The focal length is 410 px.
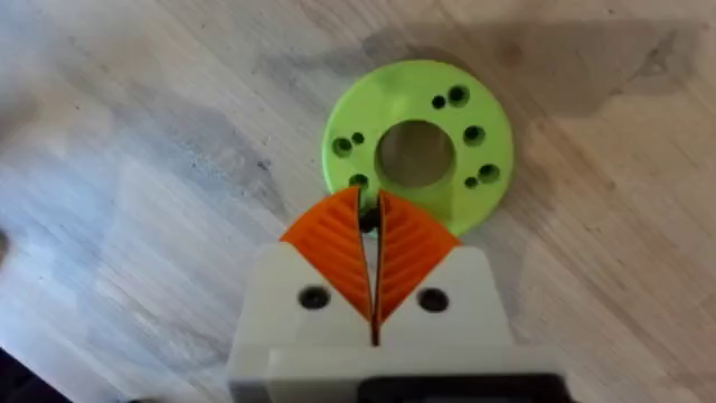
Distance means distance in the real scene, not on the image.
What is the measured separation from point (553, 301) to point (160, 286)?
234 millimetres

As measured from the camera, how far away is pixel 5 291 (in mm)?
275

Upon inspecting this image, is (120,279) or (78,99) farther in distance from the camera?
(120,279)

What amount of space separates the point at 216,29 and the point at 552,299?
0.229 meters

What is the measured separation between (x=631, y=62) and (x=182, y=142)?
22.9cm

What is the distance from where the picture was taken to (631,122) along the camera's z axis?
0.643 feet

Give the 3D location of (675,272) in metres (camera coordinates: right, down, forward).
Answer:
(0.163, 0.040, 0.214)

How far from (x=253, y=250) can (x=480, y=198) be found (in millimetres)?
132

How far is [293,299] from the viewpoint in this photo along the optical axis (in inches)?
5.31

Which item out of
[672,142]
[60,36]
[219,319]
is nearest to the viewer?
[672,142]

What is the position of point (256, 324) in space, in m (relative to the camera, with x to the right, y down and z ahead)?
(-0.032, 0.039, 0.125)

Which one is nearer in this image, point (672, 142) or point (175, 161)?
point (672, 142)

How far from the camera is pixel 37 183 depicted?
0.807 ft

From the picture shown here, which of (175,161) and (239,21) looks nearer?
(239,21)

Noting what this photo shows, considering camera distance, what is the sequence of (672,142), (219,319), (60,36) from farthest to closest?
(219,319)
(60,36)
(672,142)

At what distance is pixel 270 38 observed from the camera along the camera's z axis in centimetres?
20.5

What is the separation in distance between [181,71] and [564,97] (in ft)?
0.635

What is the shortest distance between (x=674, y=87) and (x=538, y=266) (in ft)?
0.349

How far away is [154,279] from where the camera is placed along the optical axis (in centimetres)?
25.6

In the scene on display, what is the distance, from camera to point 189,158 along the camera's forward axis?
9.00 inches

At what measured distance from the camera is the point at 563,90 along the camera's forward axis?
195 mm

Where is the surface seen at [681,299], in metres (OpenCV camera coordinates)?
(0.170, 0.055, 0.217)

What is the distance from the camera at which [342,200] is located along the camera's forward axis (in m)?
0.179
